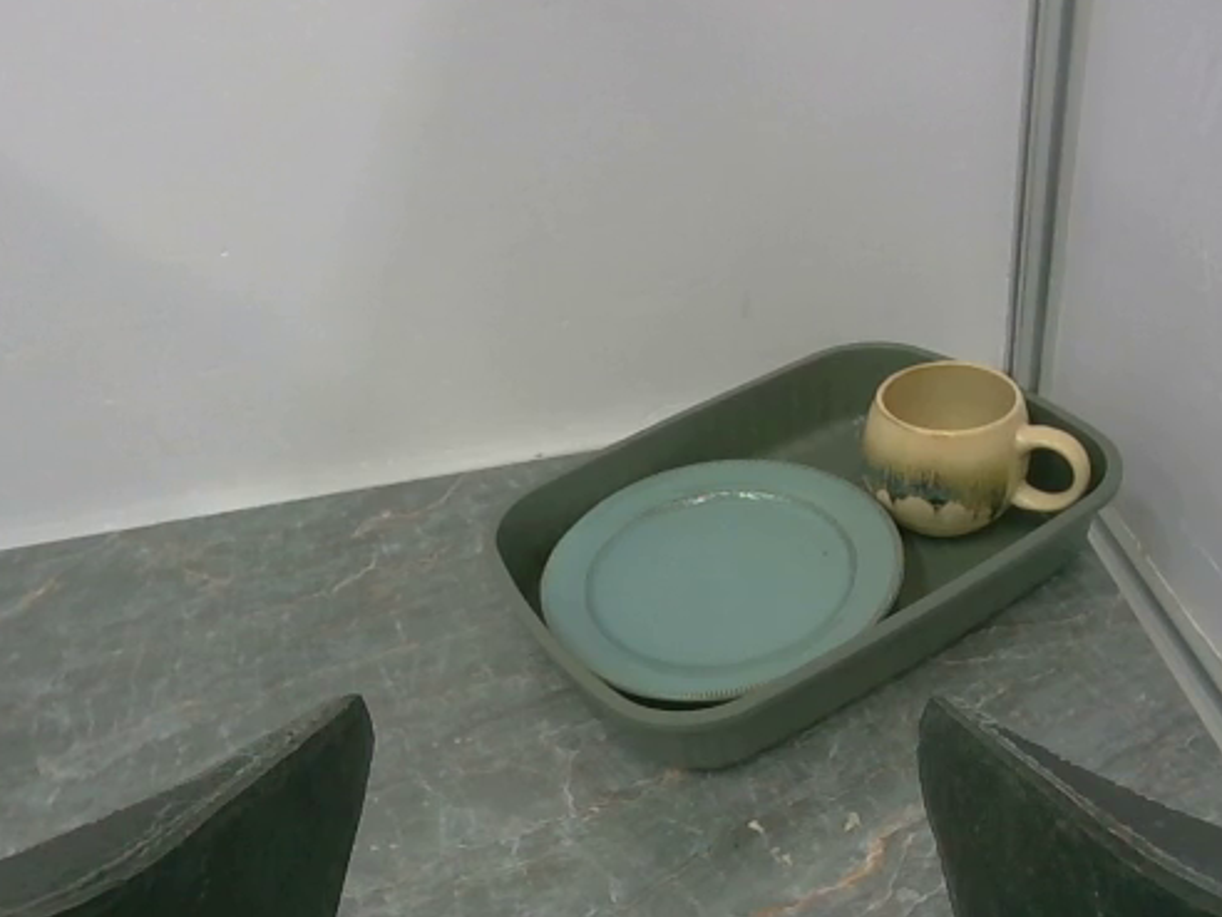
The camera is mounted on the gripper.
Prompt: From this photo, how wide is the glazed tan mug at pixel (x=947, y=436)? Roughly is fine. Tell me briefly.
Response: About 0.10 m.

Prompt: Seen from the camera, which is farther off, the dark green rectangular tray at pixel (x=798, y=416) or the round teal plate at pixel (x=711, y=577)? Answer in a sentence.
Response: The dark green rectangular tray is the more distant one.

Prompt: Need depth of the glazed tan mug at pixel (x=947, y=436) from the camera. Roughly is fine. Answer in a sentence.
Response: Its depth is about 0.56 m.

